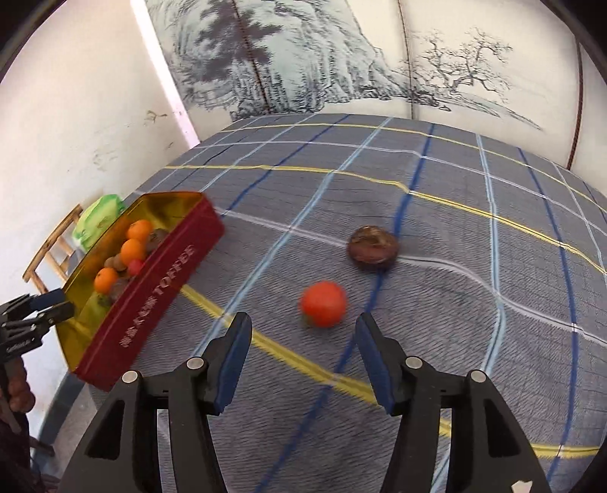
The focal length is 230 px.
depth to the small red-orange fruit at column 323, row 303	146 millimeters.
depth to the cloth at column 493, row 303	125 millimeters.
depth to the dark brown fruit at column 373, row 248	171 millimeters.
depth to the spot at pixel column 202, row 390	62 millimeters.
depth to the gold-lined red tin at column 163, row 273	192 millimeters.
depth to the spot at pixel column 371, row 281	177 millimeters.
